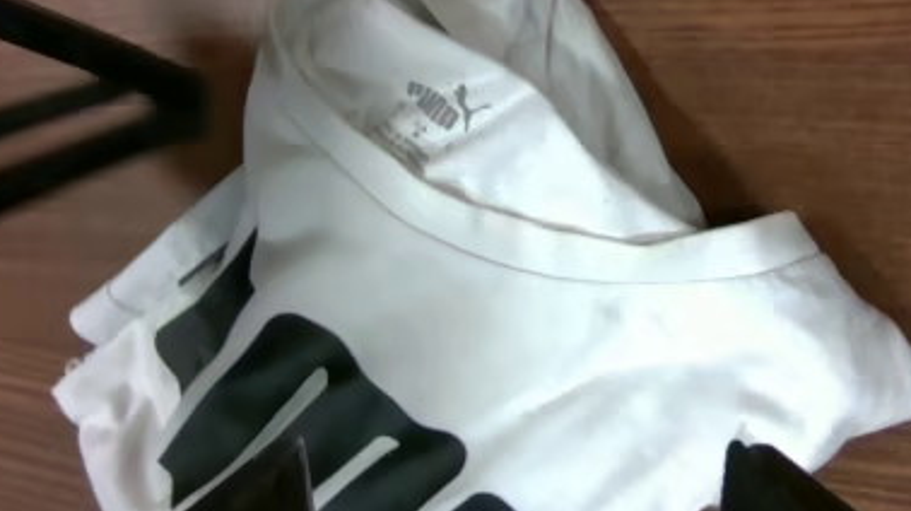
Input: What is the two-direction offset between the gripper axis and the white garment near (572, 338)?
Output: 10 mm to the right, 57 mm down
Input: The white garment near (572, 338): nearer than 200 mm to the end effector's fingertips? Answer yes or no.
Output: Yes
